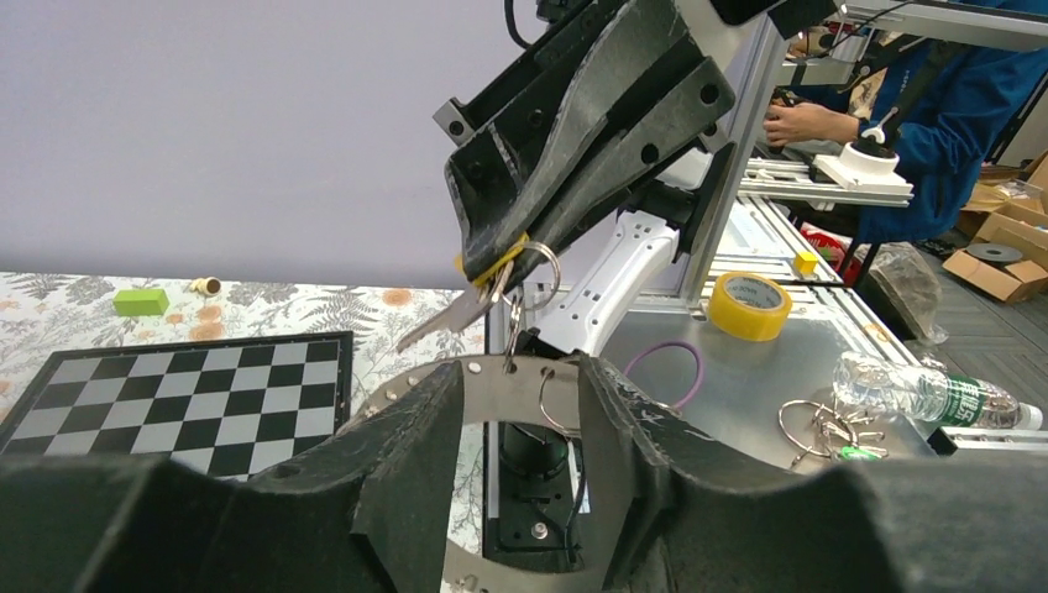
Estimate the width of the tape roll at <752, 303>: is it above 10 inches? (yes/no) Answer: No
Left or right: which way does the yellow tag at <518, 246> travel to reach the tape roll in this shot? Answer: Right
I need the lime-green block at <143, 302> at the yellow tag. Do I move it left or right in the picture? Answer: Right
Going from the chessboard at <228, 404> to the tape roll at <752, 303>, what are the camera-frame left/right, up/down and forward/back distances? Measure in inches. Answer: 24.6 inches right, then 4.1 inches up, then 8.3 inches forward
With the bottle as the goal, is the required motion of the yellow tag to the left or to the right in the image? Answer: Right
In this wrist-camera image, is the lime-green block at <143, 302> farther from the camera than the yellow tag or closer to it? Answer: Farther
